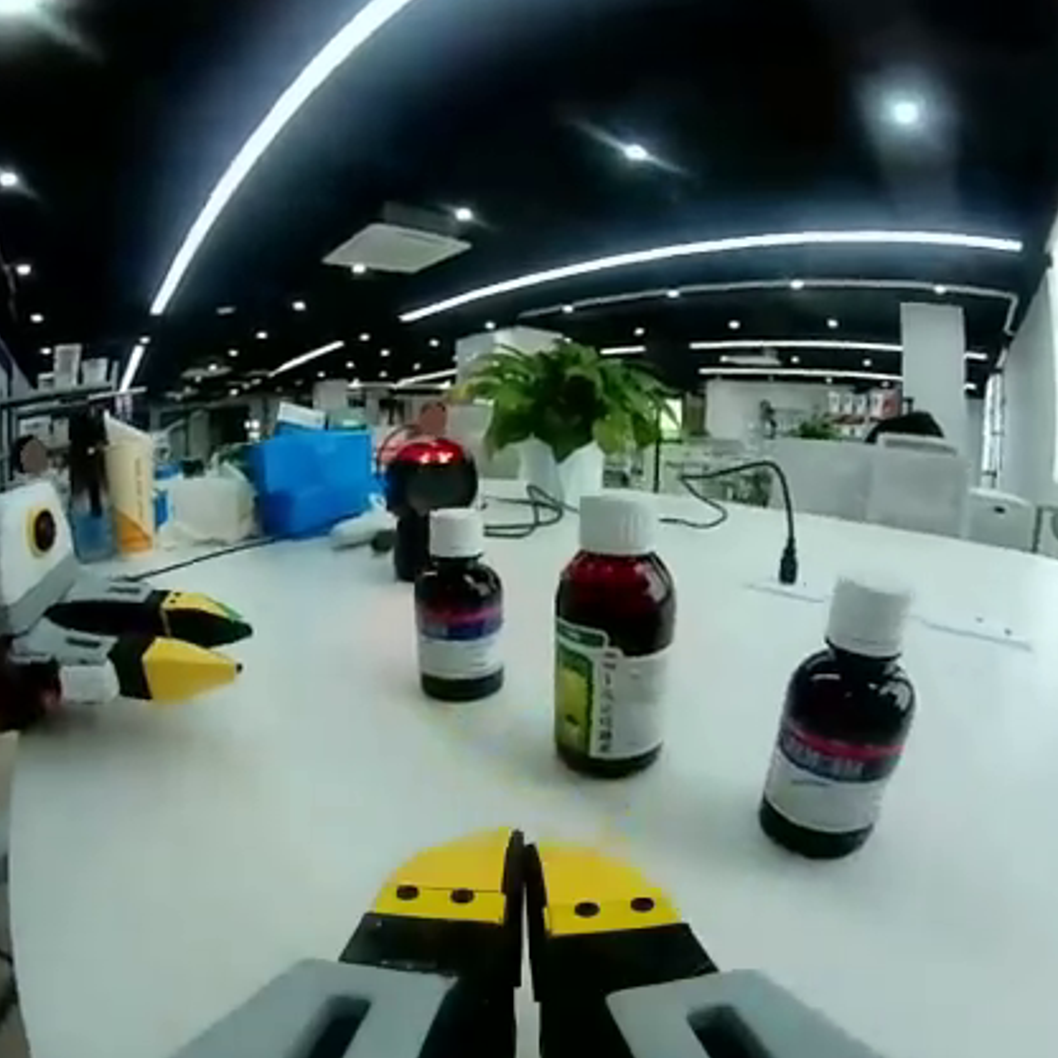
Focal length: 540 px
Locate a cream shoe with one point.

I can't find the cream shoe in this picture.

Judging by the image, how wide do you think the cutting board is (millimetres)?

I can't find the cutting board in this picture.

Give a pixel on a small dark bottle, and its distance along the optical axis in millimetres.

(x=461, y=609), 272 mm

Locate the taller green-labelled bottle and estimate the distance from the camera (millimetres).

(x=614, y=634), 196 mm

